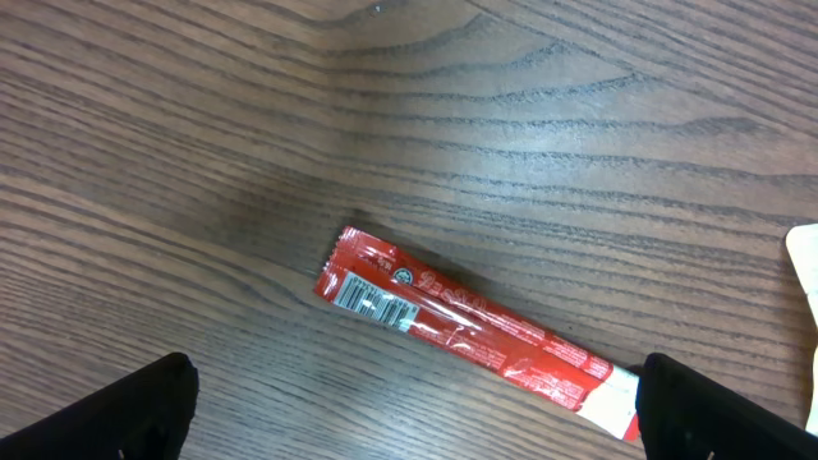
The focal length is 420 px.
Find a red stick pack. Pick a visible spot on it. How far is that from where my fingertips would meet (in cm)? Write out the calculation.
Where the fingertips would meet: at (406, 377), depth ≈ 9.5 cm
Red stick pack: at (376, 281), depth ≈ 16.8 cm
Forward = object depth - fingertip depth = 16.8 - 9.5 = 7.3 cm
Right of the fingertips ≈ -1.3 cm
Down from the fingertips ≈ -1.3 cm
Total distance = √(forward² + right² + down²) = √(7.3² + (-1.3)² + (-1.3)²) = 7.5 cm
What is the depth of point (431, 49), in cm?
16.0
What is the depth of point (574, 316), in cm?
18.0
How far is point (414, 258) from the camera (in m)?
0.173
